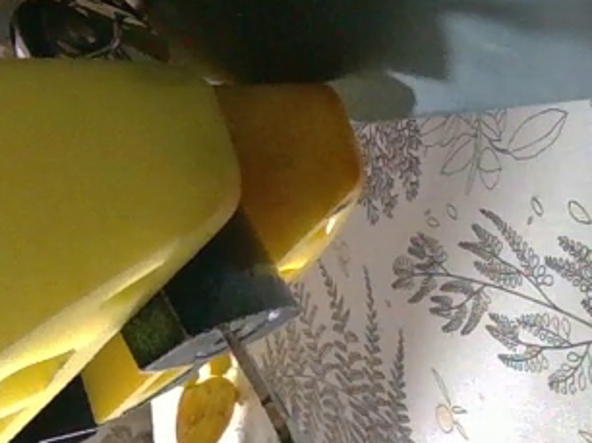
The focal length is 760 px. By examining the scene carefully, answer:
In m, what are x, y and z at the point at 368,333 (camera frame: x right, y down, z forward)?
(0.024, 0.037, 0.249)

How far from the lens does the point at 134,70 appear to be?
0.246ft

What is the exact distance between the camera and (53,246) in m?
0.068

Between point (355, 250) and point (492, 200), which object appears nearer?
point (492, 200)

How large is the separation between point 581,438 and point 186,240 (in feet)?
0.385

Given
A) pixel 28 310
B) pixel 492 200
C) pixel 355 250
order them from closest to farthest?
pixel 28 310, pixel 492 200, pixel 355 250

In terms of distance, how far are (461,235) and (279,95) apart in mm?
101

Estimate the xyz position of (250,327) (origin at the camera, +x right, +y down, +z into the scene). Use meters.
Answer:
(-0.006, 0.013, 0.094)

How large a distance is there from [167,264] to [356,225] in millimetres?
180

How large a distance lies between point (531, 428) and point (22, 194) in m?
0.140

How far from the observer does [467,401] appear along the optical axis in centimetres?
19.7

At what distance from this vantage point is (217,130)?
0.251 ft

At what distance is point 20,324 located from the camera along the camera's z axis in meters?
0.066

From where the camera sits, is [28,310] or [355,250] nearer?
[28,310]

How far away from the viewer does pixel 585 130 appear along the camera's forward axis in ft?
0.482

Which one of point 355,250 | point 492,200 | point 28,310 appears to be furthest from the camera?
point 355,250

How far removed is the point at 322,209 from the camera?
0.339ft

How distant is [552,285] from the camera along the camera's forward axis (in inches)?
6.33

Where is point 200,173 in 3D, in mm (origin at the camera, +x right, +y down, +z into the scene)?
(-9, -5, 74)

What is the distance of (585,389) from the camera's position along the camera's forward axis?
154 mm

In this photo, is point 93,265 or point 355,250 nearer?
point 93,265
